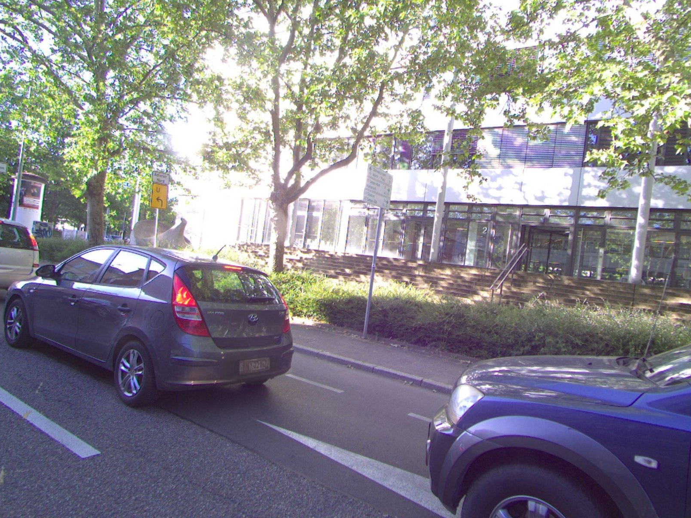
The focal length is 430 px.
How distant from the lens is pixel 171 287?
13.4 ft

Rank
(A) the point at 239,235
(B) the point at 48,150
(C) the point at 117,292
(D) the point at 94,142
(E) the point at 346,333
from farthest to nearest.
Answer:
(B) the point at 48,150
(A) the point at 239,235
(D) the point at 94,142
(E) the point at 346,333
(C) the point at 117,292

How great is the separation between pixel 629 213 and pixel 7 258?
82.2 ft

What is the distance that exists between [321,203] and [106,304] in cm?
2899

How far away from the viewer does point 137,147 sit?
738 inches

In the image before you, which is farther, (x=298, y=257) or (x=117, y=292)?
(x=298, y=257)

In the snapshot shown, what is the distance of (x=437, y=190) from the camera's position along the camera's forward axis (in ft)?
74.0

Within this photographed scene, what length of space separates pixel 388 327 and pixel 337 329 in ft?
4.29

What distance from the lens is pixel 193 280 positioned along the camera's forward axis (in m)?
4.17

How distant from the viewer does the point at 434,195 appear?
22602 millimetres

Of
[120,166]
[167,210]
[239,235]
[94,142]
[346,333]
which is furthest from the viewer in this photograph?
[239,235]

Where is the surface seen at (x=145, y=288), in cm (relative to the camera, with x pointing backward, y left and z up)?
(-425, 194, -28)

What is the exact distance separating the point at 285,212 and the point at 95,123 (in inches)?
251

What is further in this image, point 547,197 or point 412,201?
point 412,201

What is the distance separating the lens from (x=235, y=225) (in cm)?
3130

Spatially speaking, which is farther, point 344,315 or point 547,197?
point 547,197

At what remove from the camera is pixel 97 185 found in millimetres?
17462

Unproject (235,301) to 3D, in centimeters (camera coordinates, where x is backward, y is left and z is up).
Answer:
(-448, 113, -43)

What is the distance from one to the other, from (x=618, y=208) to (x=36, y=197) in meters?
30.5

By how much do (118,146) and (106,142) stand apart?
1408mm

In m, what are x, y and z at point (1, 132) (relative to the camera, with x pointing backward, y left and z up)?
(-39.02, 29.92, 10.55)

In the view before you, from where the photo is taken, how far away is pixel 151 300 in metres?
4.09

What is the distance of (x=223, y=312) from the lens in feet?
13.7
